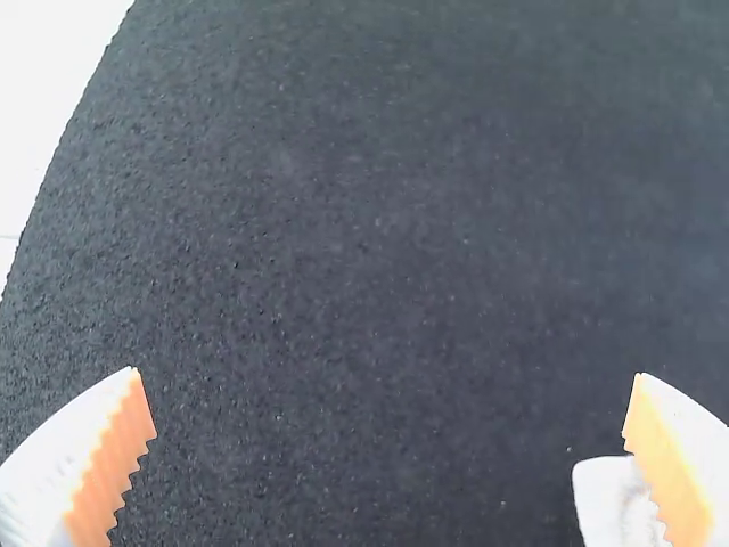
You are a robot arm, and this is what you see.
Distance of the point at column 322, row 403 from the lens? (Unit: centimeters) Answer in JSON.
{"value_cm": 23.9}
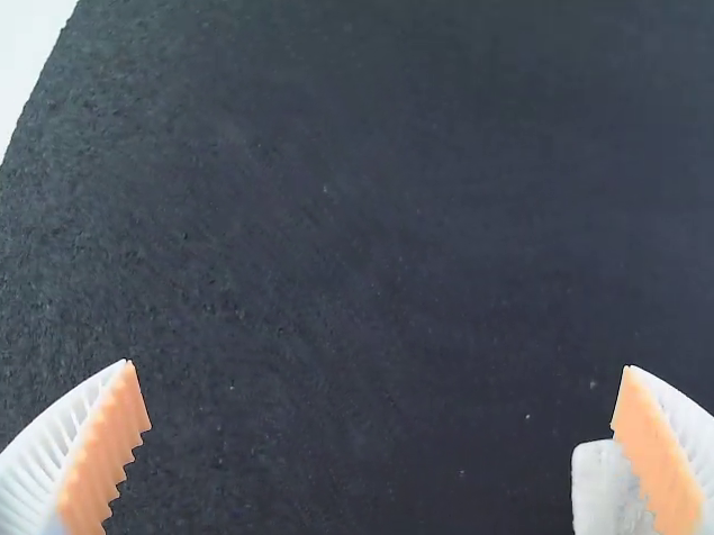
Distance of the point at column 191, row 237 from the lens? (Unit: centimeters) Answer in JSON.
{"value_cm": 25.6}
